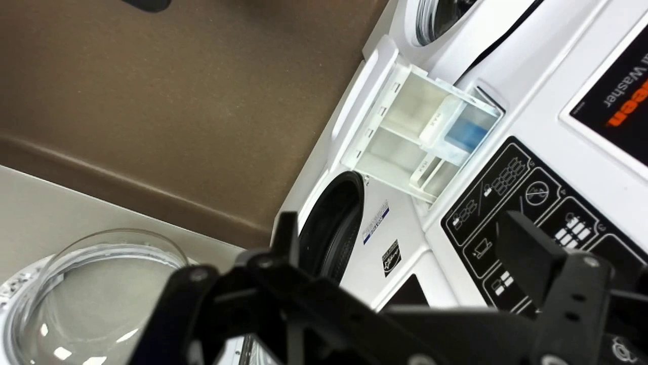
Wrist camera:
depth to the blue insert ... 38.3 cm
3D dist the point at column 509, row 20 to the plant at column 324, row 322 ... Plant not visible
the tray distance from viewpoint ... 39.7 cm
